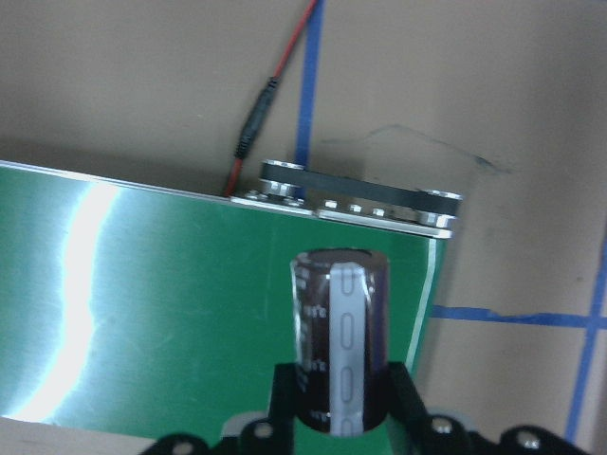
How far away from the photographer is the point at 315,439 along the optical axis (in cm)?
25.9

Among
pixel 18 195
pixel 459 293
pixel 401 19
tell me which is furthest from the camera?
pixel 459 293

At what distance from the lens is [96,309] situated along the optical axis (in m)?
0.25

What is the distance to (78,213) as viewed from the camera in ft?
0.79

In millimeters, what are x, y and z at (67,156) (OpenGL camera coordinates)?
(-167, 47, -302)

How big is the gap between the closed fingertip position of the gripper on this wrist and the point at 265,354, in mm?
101

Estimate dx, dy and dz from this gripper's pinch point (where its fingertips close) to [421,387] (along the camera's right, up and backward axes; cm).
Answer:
(7.5, -6.4, -17.3)

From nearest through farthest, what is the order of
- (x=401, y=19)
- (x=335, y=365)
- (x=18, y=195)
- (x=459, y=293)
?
(x=335, y=365), (x=18, y=195), (x=401, y=19), (x=459, y=293)

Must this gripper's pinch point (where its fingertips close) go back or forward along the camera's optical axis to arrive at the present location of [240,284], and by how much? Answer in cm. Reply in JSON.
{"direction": "forward", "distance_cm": 8.8}

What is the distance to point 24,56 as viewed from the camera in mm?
293

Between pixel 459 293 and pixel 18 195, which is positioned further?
pixel 459 293

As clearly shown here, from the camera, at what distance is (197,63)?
29.7 centimetres

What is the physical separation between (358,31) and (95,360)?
0.871 ft

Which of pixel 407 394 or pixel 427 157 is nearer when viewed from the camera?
pixel 407 394

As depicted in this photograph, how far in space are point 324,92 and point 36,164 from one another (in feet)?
0.67

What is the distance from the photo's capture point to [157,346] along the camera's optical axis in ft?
0.82

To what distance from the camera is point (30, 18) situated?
0.29 meters

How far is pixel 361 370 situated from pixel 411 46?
0.804 ft

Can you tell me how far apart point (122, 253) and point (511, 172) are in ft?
0.87

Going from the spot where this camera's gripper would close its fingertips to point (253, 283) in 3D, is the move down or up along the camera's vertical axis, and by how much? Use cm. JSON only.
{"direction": "up", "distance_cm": 2.6}

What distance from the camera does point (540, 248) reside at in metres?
0.32

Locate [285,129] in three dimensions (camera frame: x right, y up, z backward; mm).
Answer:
(-17, 66, -305)

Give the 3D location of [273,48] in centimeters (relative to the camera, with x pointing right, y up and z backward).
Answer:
(-2.4, 12.0, -29.8)

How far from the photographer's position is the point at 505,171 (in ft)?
1.03

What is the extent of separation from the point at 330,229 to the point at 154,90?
6.30 inches
